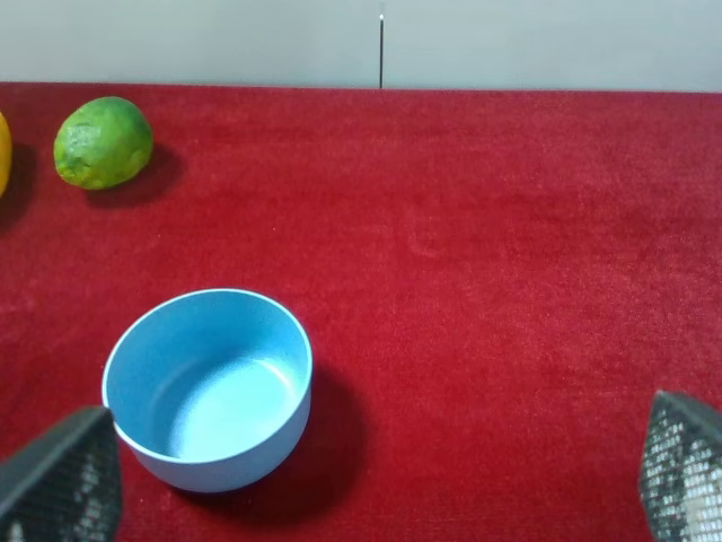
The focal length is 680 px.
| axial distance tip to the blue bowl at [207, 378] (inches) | 11.0 |
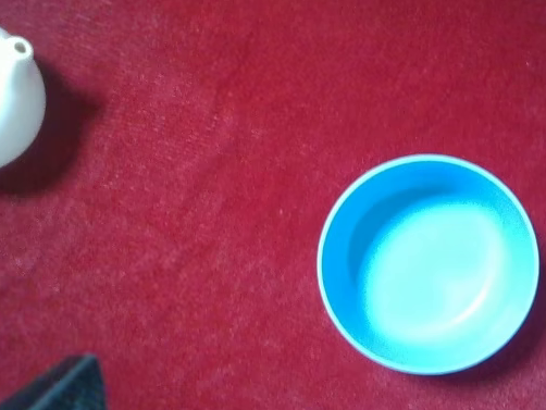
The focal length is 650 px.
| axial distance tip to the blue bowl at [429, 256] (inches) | 10.1 |
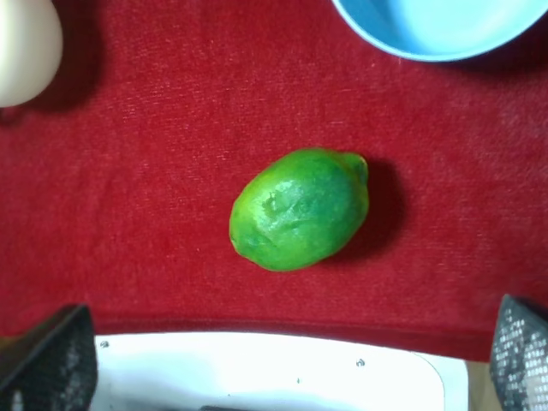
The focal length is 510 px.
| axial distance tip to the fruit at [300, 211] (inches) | 5.7 |
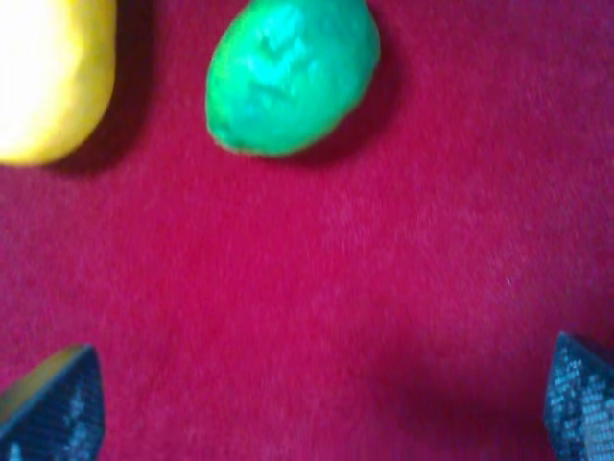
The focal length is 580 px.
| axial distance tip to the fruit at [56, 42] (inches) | 5.6 |
